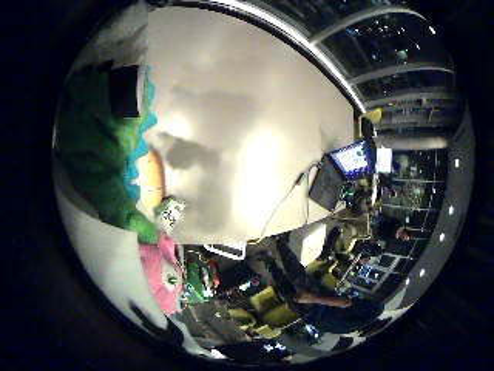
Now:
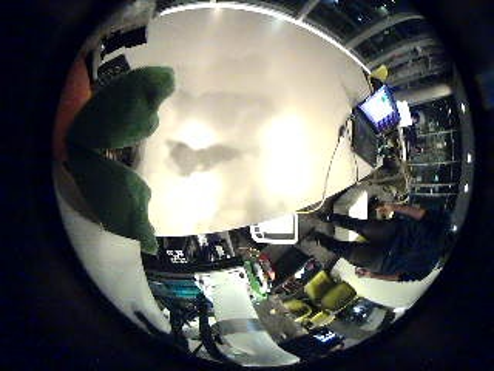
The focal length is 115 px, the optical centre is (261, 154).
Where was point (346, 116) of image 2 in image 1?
[312, 162]
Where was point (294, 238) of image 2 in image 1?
[241, 256]
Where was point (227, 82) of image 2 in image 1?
[189, 113]
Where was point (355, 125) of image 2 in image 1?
[319, 173]
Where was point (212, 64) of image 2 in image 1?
[182, 87]
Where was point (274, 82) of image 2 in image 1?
[238, 120]
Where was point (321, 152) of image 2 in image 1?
[269, 197]
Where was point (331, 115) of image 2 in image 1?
[293, 161]
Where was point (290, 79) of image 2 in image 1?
[259, 119]
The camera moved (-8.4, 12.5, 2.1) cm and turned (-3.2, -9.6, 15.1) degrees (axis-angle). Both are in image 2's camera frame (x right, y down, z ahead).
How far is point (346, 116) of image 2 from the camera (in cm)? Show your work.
Same point in image 1: (312, 162)
Lens distortion: too large to triangulate
Depth by eye ≈ 48.1 cm
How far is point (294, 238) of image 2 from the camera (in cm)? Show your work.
Same point in image 1: (241, 256)
Lens distortion: too large to triangulate
Depth by eye ≈ 78.9 cm
